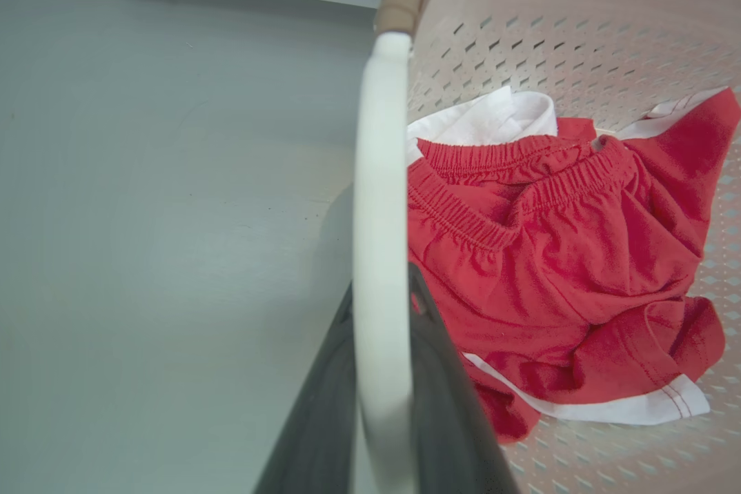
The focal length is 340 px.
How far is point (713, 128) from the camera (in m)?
0.21
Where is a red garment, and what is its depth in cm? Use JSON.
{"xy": [558, 227], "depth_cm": 18.9}
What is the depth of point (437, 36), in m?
0.14
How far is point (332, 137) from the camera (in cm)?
23.6
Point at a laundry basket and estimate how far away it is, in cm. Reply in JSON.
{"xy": [616, 54], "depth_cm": 17.0}
